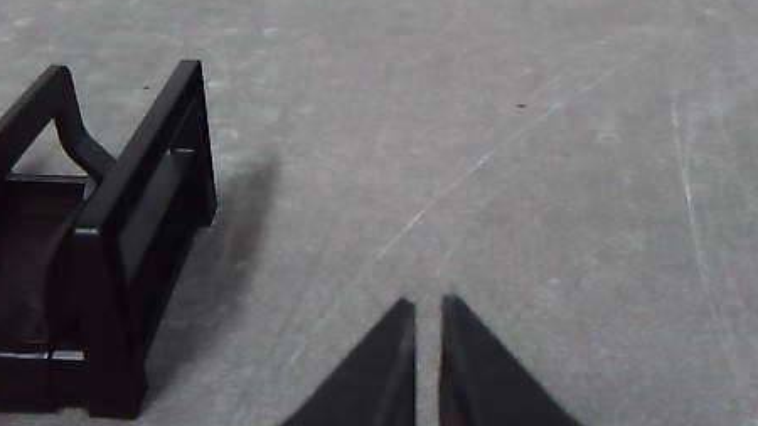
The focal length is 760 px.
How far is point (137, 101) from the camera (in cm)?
44.1
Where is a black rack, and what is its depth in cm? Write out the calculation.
Position in the image: (29, 310)
Edges: (44, 73), (44, 410)
Apparent size = 410 - 73 = 337 px
Physical size ≈ 12.4 cm
Depth = focal length * physical size / apparent size = 760 * 12.4 / 337 = 28.0 cm
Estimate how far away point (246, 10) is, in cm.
57.1
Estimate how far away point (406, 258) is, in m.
0.335
